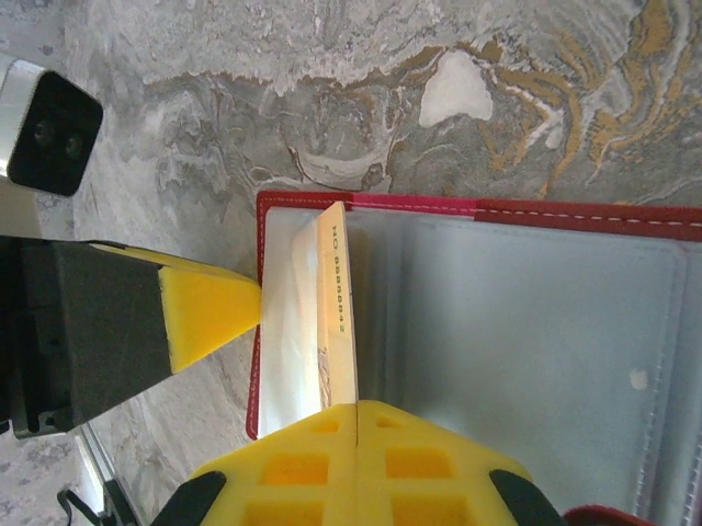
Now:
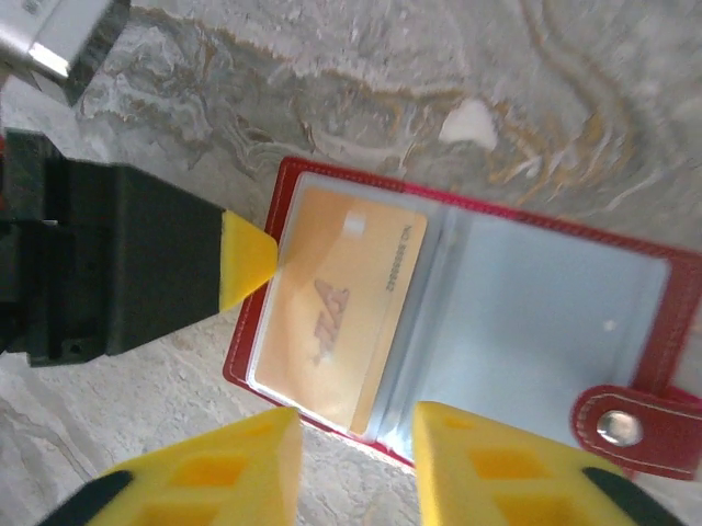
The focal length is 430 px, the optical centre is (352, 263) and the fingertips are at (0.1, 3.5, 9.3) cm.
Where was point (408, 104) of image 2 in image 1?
[380, 89]
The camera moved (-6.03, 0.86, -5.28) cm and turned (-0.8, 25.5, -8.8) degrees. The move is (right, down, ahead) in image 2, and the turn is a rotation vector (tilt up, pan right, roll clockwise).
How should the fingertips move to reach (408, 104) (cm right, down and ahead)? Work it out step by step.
Same point in image 1: (380, 89)
Lens distortion: small
Without the rotation = (380, 89) rotated by (0.8, -25.5, 8.8) degrees = (211, 63)
Parallax in x = 211 − 408 = -197 px
Pixels from centre = 211 − 352 = -141 px
Depth = (focal length × move right − pixels from centre × move ahead) / parallax = (430 × (-6.03) − (-141) × (-5.28)) / (-197) = (-2592.9 − 744.48) / (-197) = -3337.38 / (-197) = 16.9 cm
Right of the camera = (x − centre x) × depth / focal length = (408 − 352) × 16.9 / 430 = 2.2 cm
Down from the camera = (y − centre y) × depth / focal length = (104 − 263) × 16.9 / 430 = -6.2 cm
Offset = (right, down, depth) − fingertips = (2.2, -6.2, 16.9) − (0.1, 3.5, 9.3) = (2.1, -9.7, 7.6) cm
Would the fingertips close on that exact spot? no
